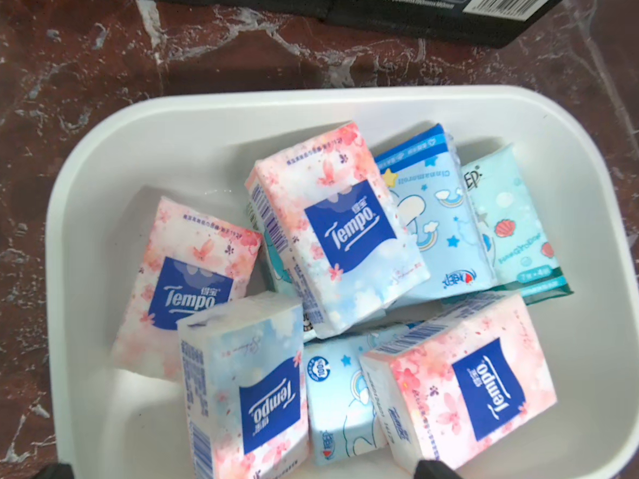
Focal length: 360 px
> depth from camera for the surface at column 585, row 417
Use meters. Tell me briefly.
Roughly 0.187 m from the viewpoint.
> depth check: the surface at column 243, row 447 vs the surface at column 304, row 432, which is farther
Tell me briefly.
The surface at column 304, row 432 is further.
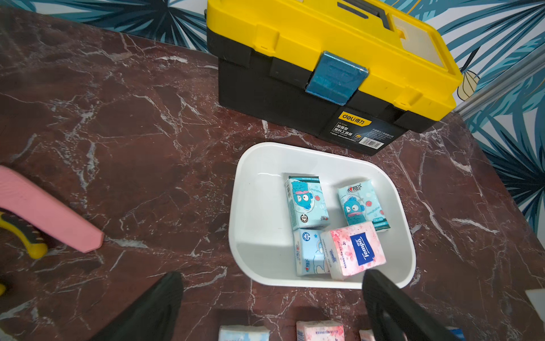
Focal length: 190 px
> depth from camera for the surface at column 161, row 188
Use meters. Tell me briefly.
Roughly 0.264 m from the viewpoint.
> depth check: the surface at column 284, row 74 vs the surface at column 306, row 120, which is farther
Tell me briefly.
The surface at column 306, row 120 is further.
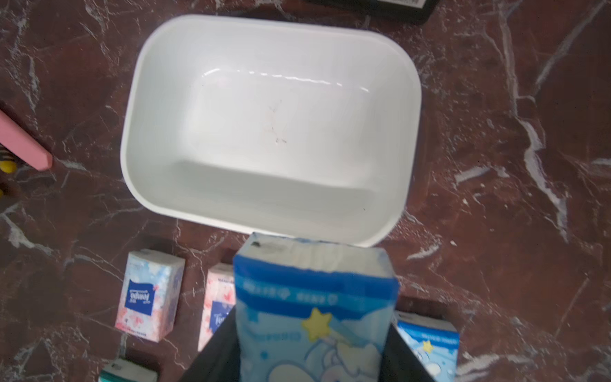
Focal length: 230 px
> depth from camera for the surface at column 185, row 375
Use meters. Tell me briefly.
Roughly 0.063 m from the viewpoint.
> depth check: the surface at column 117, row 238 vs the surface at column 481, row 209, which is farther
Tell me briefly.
The surface at column 117, row 238 is further.
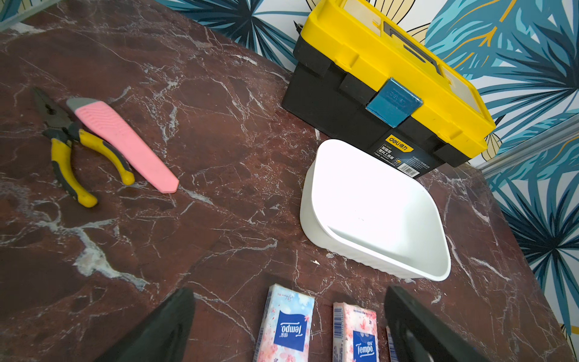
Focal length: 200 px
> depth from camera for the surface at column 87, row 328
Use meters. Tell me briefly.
Roughly 0.174 m from the viewpoint.
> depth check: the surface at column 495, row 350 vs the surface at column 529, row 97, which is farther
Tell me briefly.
The surface at column 529, row 97 is further.
